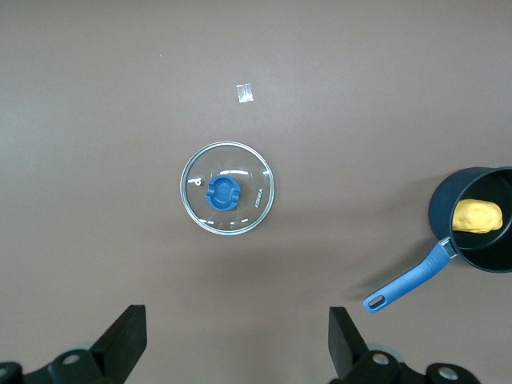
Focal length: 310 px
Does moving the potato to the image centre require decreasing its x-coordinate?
yes

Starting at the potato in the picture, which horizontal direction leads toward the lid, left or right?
left

